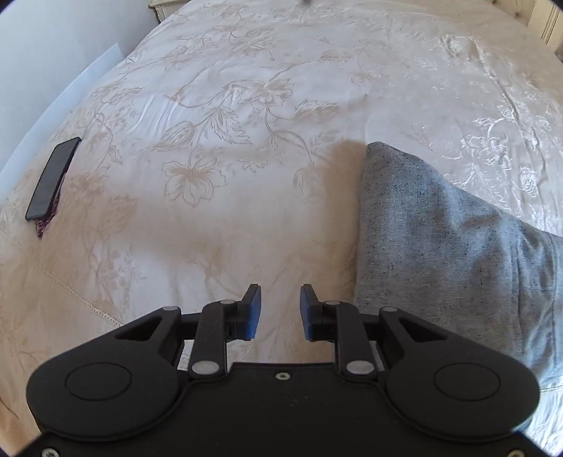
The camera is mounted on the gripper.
**Question:** Work out how far the spot at pixel <356, 61> is from the camera's viewpoint. Give it in cm. Leave out the unit.
**Answer:** 36.9

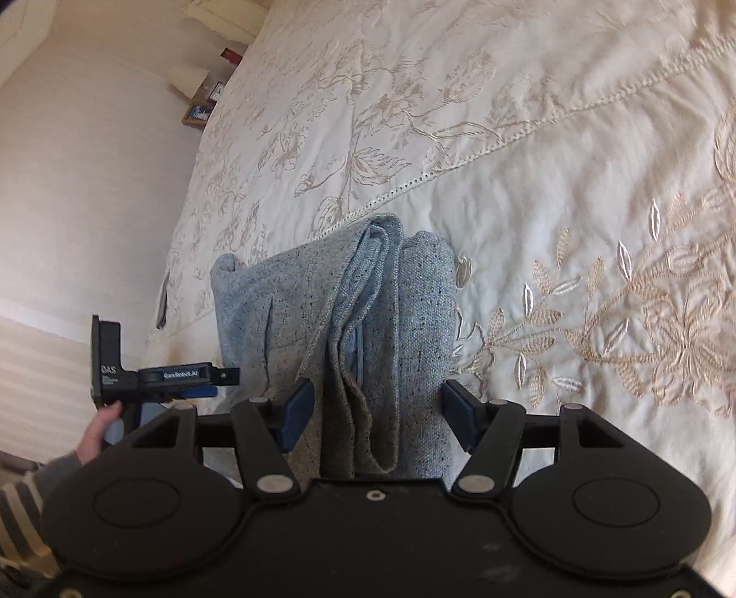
**Question:** Work out how far the spot at pixel <518, 221> is from the camera's viewpoint. Give it in cm. Leave out the unit.
**Answer:** 19.5

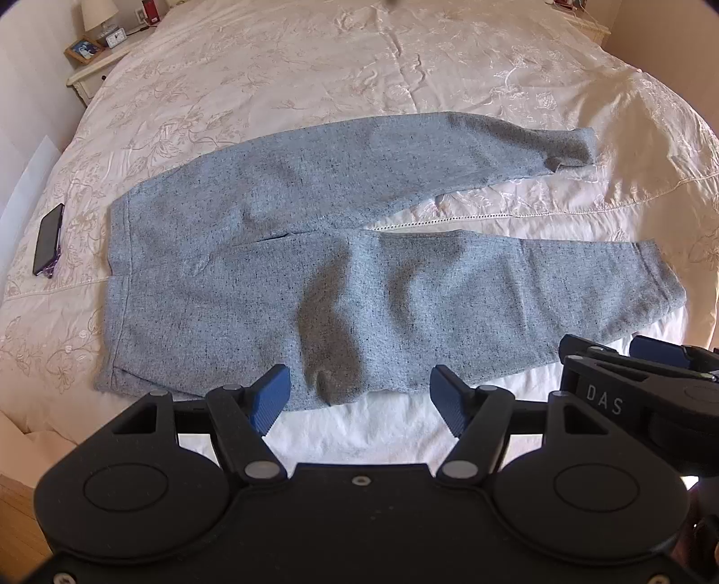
**Question:** Work out how far the spot at pixel <523, 91> is from the camera's viewpoint. Give it in cm. Leave out the unit.
**Answer:** 57.8

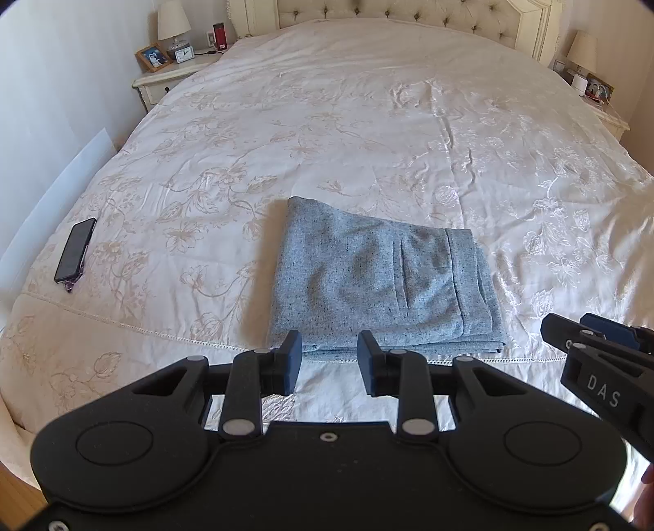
**Question:** Work out how far the spot at pixel <216, 146> is from the camera's viewpoint. Give it in cm. Leave out the unit.
**Answer:** 62.6

